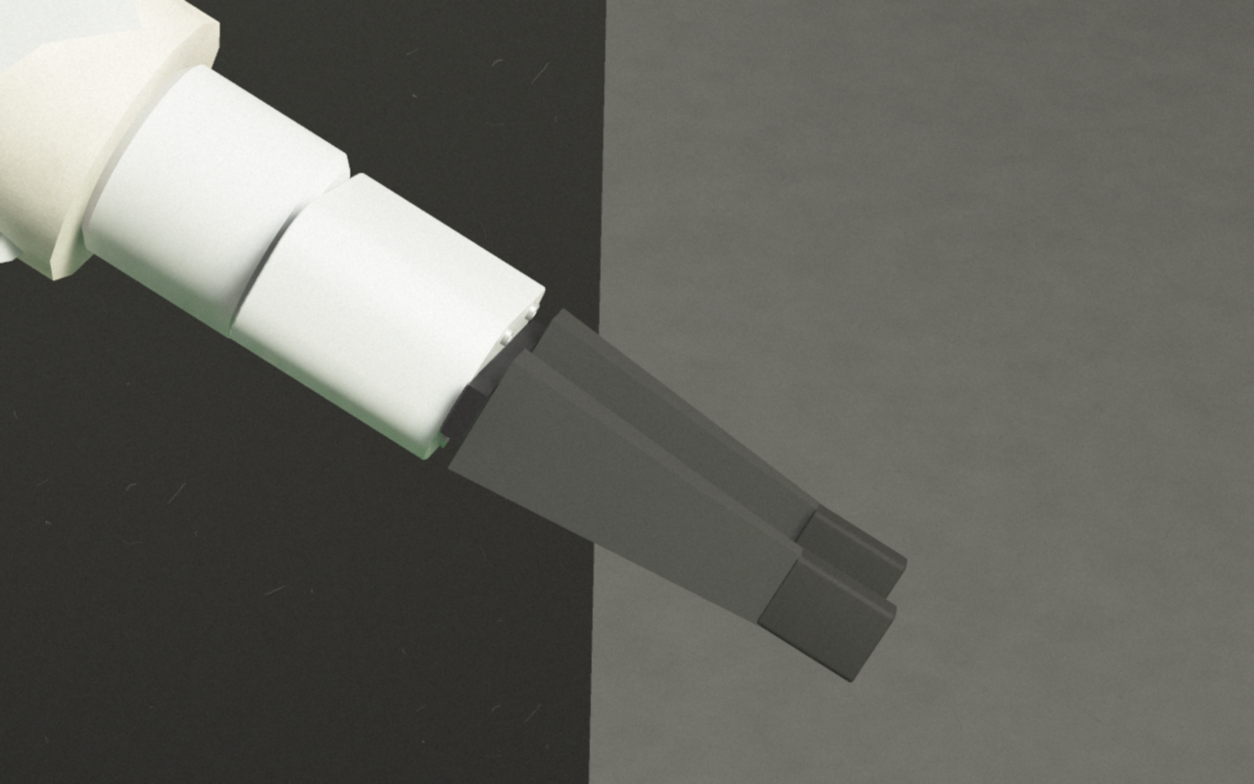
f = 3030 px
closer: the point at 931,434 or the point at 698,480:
point at 698,480
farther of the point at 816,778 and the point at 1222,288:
point at 1222,288
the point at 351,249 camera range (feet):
2.3
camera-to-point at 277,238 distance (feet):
2.4
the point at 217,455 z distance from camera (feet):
4.5
